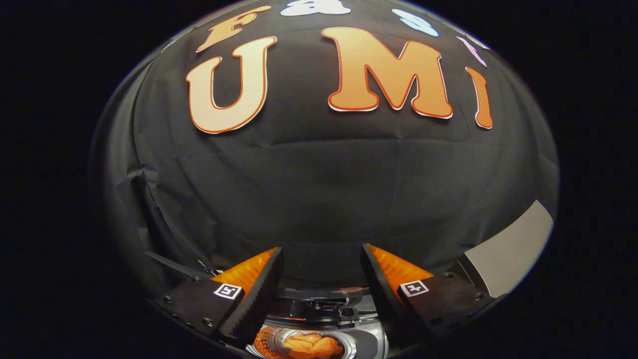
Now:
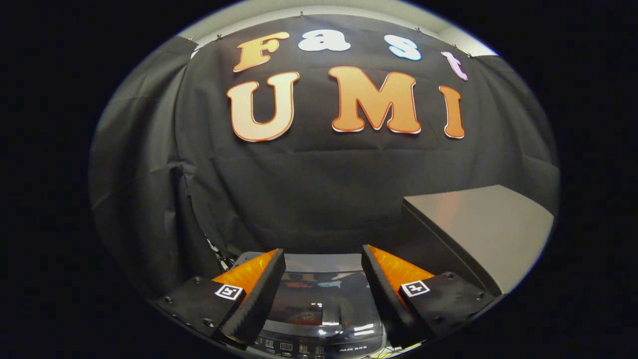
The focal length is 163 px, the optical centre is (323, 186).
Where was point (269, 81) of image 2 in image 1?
[235, 51]
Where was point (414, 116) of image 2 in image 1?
[445, 96]
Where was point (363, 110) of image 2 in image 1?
[376, 82]
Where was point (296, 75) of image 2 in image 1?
[272, 39]
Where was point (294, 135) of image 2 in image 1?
[270, 121]
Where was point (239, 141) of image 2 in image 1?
[200, 134]
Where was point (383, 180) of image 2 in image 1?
[401, 182]
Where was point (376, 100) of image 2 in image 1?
[394, 70]
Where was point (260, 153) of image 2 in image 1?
[227, 148]
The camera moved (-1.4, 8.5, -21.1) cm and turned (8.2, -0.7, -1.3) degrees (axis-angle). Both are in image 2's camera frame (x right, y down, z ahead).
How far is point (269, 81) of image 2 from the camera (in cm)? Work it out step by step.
In image 1: (235, 51)
Lens distortion: too large to triangulate
Depth ≈ 53.3 cm
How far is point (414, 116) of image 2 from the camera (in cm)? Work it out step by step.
In image 1: (445, 96)
Lens distortion: too large to triangulate
Depth ≈ 56.7 cm
